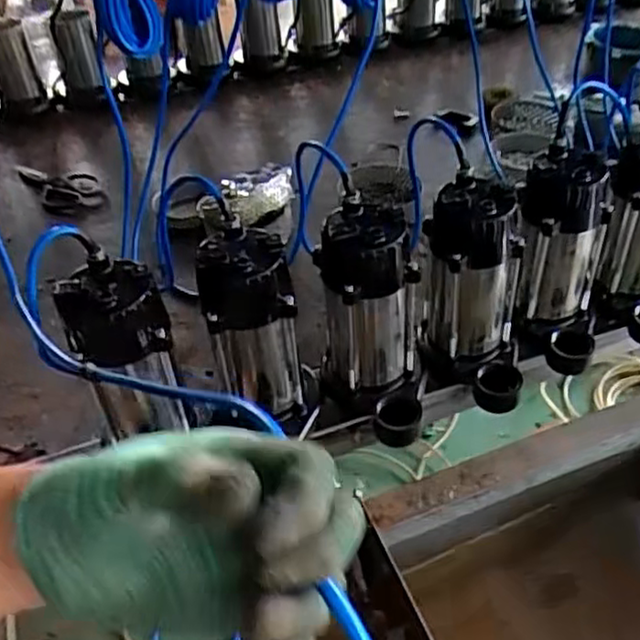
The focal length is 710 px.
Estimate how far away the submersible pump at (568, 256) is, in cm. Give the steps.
Edges: (567, 146), (558, 373)
True span ≈ 26.9 cm
Span in pixels = sqrt((567 - 558)^2 + (373 - 146)^2) = 227 px
Distance from the camera = focal length * true span / span in pixels = 710 * 26.9 / 227 = 84.1 cm
